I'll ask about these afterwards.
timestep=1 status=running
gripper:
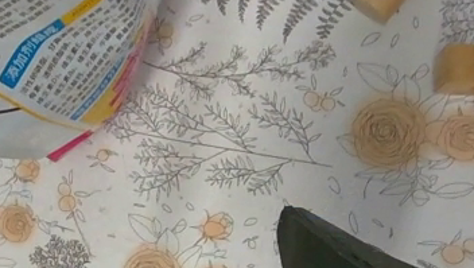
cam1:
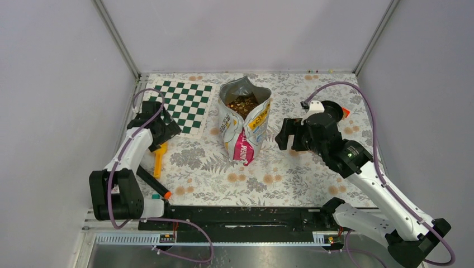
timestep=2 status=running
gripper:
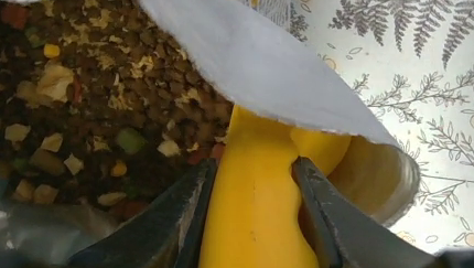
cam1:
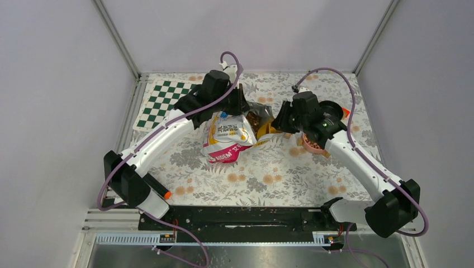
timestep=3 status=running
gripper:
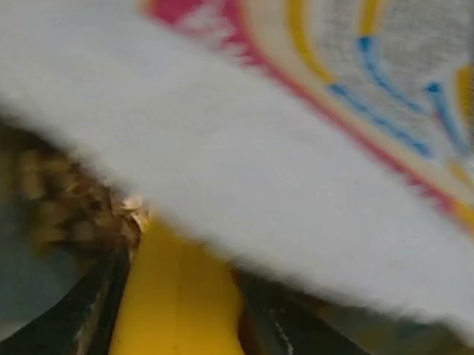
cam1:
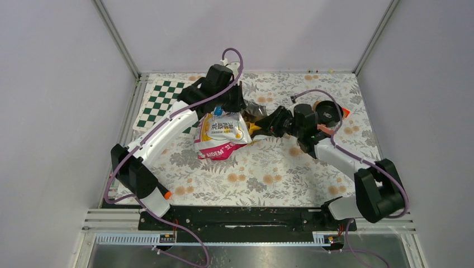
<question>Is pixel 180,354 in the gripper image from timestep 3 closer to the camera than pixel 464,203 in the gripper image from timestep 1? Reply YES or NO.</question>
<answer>YES.</answer>
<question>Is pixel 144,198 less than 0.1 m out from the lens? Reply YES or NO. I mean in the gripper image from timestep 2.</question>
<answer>NO.</answer>
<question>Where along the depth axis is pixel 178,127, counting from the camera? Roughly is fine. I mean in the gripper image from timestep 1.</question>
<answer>0.38 m.</answer>
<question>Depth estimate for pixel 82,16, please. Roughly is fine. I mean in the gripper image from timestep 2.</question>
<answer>0.29 m.</answer>
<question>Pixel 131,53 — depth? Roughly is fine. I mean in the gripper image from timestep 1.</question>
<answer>0.30 m.</answer>
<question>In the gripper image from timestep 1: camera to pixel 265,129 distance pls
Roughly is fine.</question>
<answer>0.38 m.</answer>
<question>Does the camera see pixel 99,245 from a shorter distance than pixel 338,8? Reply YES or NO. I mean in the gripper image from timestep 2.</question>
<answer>YES.</answer>
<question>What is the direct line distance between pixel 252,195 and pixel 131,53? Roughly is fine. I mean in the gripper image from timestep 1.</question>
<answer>0.13 m.</answer>
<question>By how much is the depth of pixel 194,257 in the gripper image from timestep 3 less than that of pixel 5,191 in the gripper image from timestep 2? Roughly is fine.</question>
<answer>0.18 m.</answer>
